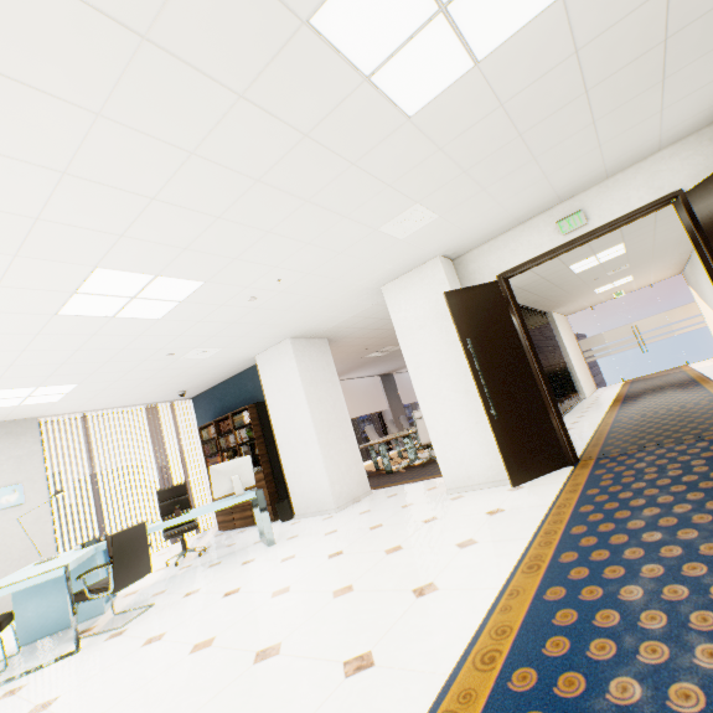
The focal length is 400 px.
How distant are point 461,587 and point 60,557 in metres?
4.75

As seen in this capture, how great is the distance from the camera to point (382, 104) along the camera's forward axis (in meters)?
2.45

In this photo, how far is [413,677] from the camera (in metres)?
1.84

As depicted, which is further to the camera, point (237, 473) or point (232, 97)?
point (237, 473)

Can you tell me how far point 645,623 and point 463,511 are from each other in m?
2.61

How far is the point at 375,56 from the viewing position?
2.11 metres

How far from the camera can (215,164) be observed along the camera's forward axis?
2.55 m

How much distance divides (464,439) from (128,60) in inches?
187

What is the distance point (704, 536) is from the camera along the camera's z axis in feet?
7.24

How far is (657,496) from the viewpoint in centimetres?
297

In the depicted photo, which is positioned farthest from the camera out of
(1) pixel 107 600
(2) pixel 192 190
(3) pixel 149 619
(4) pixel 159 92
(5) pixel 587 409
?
(5) pixel 587 409

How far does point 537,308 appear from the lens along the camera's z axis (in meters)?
11.6

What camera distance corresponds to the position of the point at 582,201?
4.54 metres

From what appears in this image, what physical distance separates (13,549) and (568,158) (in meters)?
9.31

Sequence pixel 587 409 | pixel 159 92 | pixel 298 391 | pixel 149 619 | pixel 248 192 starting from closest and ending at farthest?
pixel 159 92 < pixel 248 192 < pixel 149 619 < pixel 298 391 < pixel 587 409

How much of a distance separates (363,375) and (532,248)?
10.2 meters

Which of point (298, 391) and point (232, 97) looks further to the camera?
point (298, 391)

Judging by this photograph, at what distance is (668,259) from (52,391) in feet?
45.4

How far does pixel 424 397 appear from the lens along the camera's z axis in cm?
541

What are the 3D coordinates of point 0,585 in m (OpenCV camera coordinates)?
(-3.21, 2.07, 3.70)

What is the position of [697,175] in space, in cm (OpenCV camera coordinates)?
(348, -185, 392)

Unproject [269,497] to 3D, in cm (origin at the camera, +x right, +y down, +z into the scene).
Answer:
(-157, 258, 734)

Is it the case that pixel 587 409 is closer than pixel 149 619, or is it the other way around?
pixel 149 619
